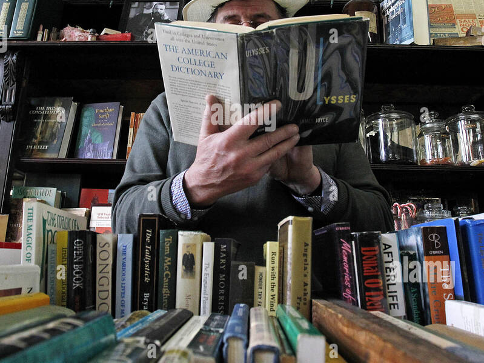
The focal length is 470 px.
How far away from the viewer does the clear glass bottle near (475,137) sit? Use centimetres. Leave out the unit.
157.0
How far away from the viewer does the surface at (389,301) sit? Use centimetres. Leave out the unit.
73.6
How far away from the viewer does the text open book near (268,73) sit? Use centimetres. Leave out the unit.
79.1
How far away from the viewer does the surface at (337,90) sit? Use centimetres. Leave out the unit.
80.5
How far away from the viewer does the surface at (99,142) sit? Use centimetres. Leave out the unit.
161.3
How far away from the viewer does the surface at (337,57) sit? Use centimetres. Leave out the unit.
78.9
